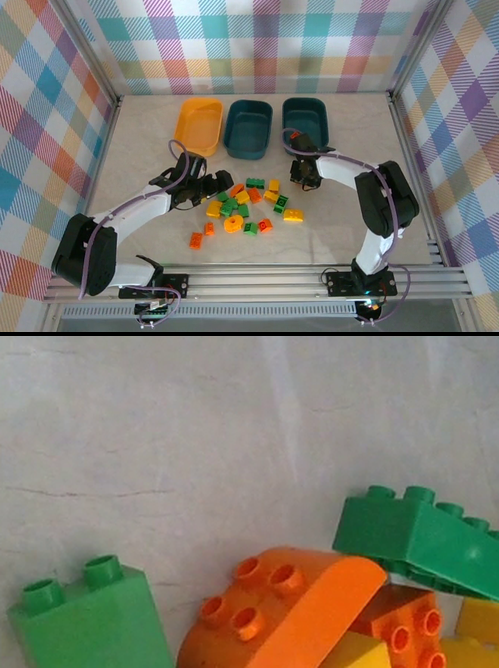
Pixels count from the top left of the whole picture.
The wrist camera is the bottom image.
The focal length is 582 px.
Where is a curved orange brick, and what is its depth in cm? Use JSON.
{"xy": [275, 636], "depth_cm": 14.7}
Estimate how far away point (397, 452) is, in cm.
20.9
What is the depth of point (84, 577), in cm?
14.2
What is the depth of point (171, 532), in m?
0.162
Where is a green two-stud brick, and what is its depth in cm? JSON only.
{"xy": [93, 652], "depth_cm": 13.7}
